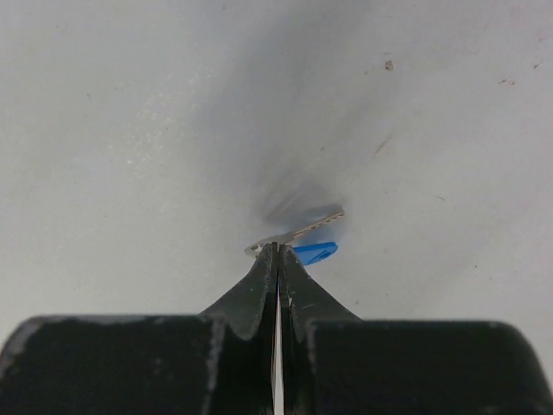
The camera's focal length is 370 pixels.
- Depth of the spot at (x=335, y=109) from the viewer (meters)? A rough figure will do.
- 0.17 meters.
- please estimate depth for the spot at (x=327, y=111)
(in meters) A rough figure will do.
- 0.17 meters.
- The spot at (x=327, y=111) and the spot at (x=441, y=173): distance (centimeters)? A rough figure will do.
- 7 centimeters.
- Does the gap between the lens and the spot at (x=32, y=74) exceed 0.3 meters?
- Nope.
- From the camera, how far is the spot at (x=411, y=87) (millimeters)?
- 169 millimeters.
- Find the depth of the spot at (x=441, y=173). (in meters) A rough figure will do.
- 0.19 meters.
